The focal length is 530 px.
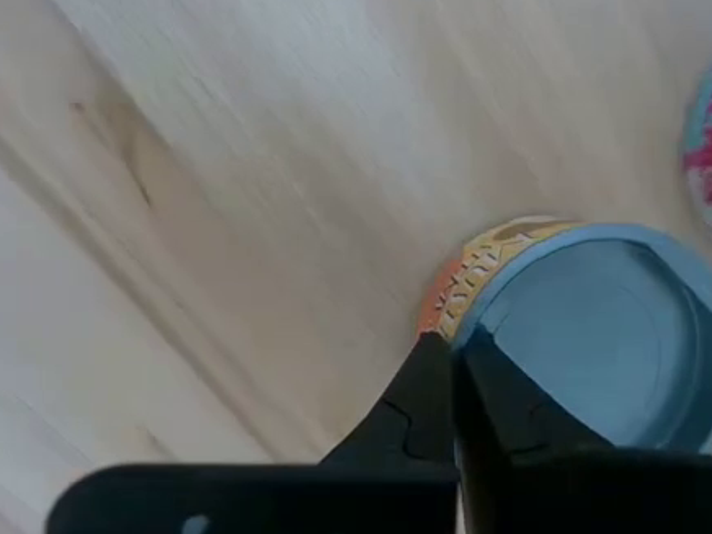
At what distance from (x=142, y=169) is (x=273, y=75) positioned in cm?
4.9

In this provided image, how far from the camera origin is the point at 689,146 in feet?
0.48

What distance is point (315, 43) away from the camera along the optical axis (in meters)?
0.16

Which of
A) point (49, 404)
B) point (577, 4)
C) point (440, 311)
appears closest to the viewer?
point (440, 311)

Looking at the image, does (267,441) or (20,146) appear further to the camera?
(267,441)

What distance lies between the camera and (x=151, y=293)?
0.17m

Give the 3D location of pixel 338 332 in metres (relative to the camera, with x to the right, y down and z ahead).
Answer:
(-0.006, 0.023, 0.182)

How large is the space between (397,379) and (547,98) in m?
0.12

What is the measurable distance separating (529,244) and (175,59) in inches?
4.62

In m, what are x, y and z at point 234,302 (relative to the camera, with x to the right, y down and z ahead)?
(-0.040, 0.012, 0.175)

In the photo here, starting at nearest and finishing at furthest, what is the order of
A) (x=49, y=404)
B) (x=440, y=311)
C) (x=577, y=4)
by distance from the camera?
(x=440, y=311) → (x=577, y=4) → (x=49, y=404)

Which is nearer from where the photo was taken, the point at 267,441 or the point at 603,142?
the point at 603,142

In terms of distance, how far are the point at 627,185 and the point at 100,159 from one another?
166 mm

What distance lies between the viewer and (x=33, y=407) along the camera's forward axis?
6.75 inches

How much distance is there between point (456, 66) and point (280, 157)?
0.06 metres

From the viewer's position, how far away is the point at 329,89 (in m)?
0.16

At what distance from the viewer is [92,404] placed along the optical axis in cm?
17.4

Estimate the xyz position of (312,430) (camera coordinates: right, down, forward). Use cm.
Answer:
(-1.5, 5.8, 18.7)

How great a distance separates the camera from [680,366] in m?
0.13

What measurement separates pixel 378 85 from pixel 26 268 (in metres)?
0.12

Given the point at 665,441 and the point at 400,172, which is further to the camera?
the point at 400,172

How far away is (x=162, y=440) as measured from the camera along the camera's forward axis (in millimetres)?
180

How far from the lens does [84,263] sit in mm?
165
